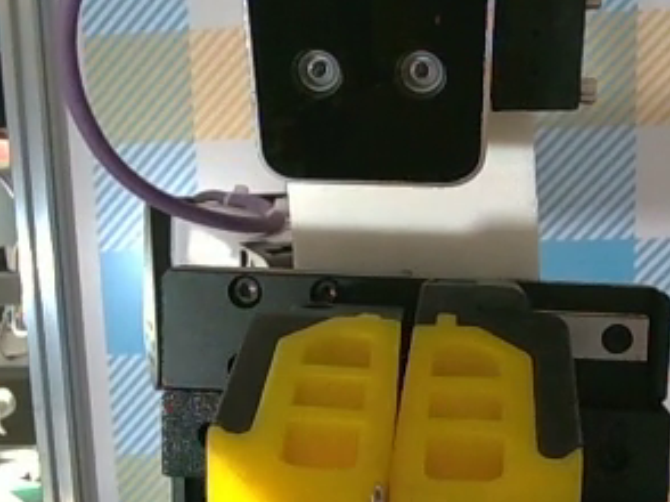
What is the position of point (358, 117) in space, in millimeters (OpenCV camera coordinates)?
(4, -24, 164)

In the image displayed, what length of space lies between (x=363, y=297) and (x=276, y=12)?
0.187ft

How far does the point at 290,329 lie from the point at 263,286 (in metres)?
0.03

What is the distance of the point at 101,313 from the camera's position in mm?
755

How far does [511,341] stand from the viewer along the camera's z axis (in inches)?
5.82

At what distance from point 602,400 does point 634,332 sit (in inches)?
0.60

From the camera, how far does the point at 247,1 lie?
0.16 m

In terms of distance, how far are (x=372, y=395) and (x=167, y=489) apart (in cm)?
67.7

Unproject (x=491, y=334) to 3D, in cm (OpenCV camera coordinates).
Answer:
(2.6, 1.4, 14.8)

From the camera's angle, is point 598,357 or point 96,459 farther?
point 96,459

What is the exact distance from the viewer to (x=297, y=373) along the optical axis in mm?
136

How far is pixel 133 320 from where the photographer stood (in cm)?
75.2

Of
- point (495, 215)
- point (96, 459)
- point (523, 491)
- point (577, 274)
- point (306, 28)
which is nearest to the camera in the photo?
point (523, 491)

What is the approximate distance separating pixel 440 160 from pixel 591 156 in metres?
0.57

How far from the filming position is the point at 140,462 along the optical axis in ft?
2.51

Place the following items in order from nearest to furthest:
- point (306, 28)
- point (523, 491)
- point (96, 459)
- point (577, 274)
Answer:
point (523, 491), point (306, 28), point (577, 274), point (96, 459)

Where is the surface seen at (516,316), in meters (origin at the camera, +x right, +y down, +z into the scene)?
(0.032, 0.011, 0.155)

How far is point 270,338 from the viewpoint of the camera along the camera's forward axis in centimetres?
14.6

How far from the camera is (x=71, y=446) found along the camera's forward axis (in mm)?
754

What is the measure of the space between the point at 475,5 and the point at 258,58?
3.9cm

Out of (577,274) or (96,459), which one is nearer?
(577,274)

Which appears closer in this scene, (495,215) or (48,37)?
(495,215)

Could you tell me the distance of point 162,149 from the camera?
0.74m
